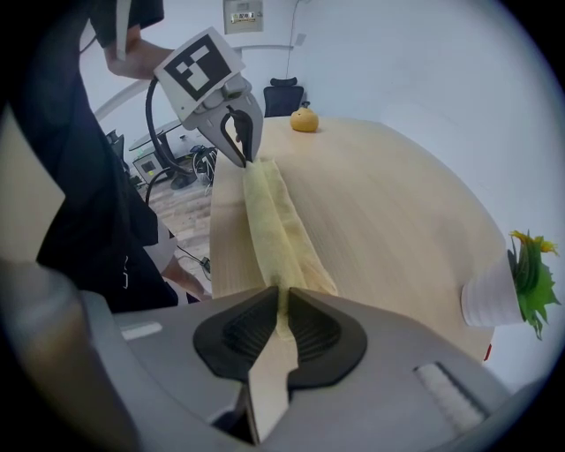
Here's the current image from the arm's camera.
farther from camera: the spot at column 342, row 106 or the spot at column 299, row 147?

spot at column 342, row 106

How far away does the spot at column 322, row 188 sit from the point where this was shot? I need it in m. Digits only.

0.223

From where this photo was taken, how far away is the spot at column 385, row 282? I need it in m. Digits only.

0.130

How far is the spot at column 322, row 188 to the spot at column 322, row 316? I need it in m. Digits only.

0.199

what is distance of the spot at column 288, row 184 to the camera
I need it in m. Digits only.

0.227

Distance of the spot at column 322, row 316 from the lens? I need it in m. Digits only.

0.065

